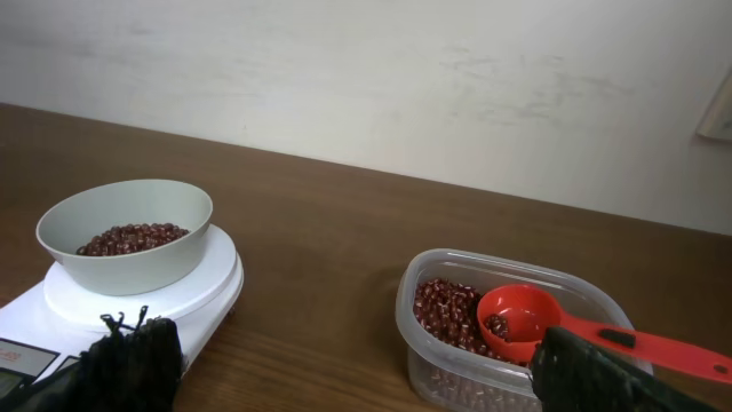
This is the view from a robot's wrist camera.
- the point at (x=188, y=147) depth (from camera): 65 centimeters
- est. distance the point at (x=188, y=147) to the point at (x=518, y=361): 61 centimeters
- farther of the point at (x=145, y=296) and the point at (x=309, y=201): The point at (x=309, y=201)
- the point at (x=518, y=361) depth (from camera): 25 centimeters
- direct distance the point at (x=256, y=116)–the point at (x=145, y=296): 43 centimeters
- dist the point at (x=373, y=288) to the point at (x=309, y=201): 19 centimeters
- camera-nearest of the point at (x=508, y=52) and the point at (x=373, y=288): The point at (x=373, y=288)
